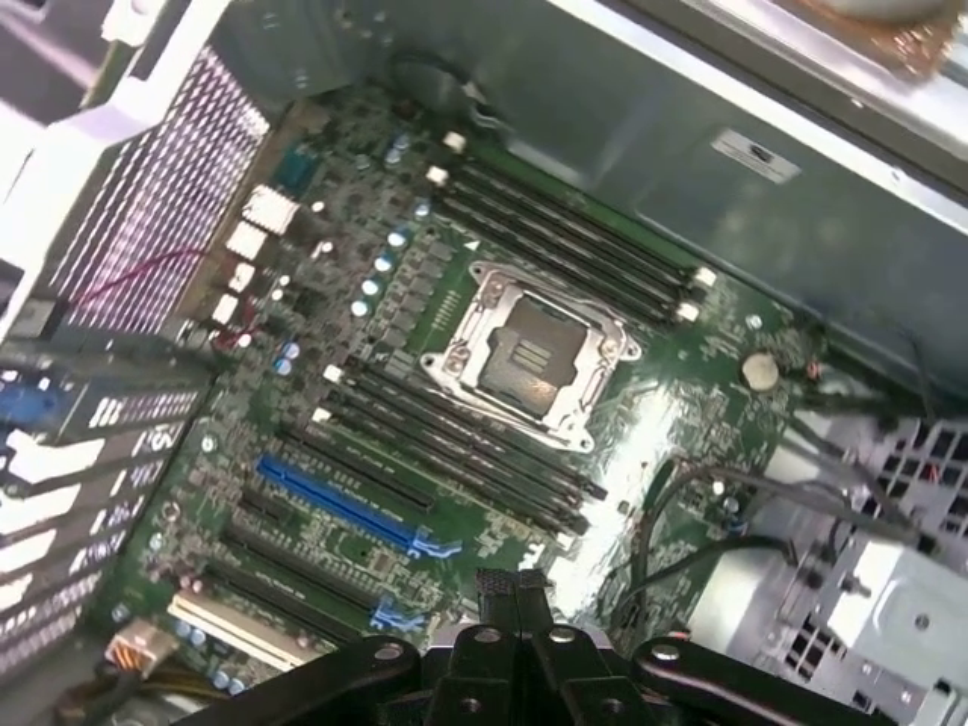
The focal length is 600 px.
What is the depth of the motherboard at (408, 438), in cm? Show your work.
Actual size ≈ 25.1 cm
Opposite edges: (206, 335), (630, 552)
Apparent size = sqrt((630 - 206)^2 + (552 - 335)^2) = 476 px
Distance = focal length * actual size / apparent size = 600 * 25.1 / 476 = 31.6 cm
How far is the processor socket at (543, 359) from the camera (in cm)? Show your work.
Actual size ≈ 8.3 cm
Opposite edges: (462, 319), (602, 389)
Apparent size = sqrt((602 - 462)^2 + (389 - 319)^2) = 157 px
Distance = focal length * actual size / apparent size = 600 * 8.3 / 157 = 31.7 cm
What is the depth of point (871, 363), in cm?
34.2
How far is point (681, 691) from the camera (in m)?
0.094
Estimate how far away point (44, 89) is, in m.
0.291
